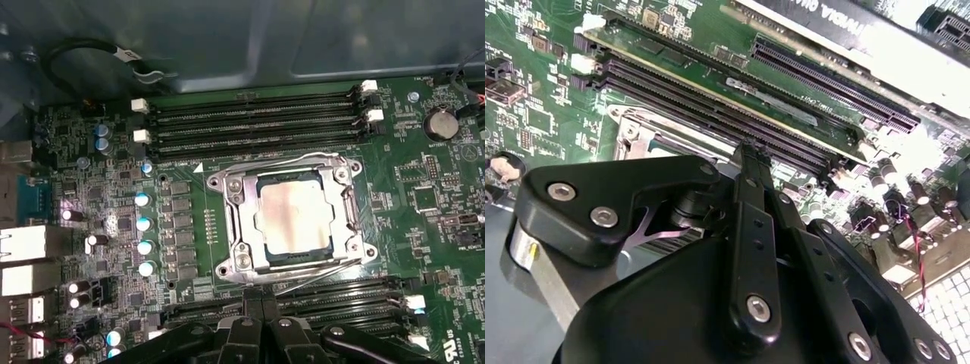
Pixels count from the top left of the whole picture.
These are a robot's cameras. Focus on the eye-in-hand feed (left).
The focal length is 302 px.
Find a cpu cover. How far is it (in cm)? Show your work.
Pixel: (244, 223)
Endpoints: (227, 228), (356, 208)
Size in pixels = √((356 - 227)² + (228 - 208)²) = 131 px
Physical size ≈ 8.3 cm
Depth = focal length · physical size / size in pixels = 302 · 8.3 / 131 = 19.1 cm
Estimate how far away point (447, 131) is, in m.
0.203
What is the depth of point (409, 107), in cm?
21.1
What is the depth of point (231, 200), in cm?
18.9
